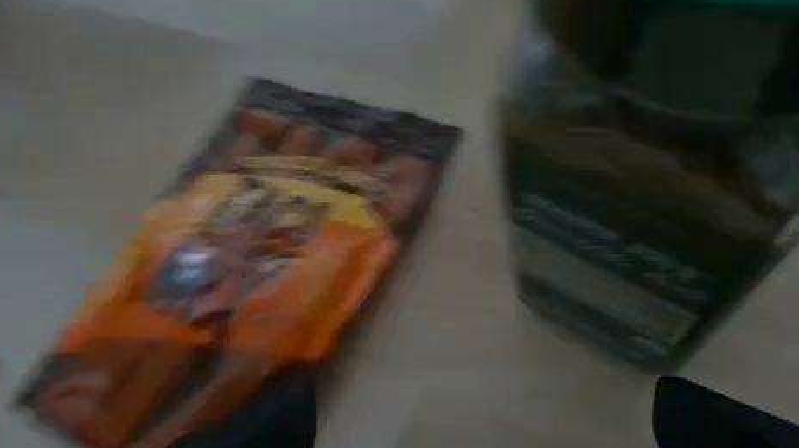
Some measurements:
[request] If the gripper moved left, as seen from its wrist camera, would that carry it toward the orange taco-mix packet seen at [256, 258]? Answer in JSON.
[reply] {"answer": "yes"}
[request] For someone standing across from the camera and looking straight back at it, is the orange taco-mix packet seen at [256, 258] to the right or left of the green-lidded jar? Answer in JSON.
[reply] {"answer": "right"}
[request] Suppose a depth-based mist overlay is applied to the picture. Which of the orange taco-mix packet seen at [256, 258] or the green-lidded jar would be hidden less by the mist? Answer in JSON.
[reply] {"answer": "the green-lidded jar"}
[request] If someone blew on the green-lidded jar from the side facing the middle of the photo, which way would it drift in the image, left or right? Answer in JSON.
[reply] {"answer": "right"}
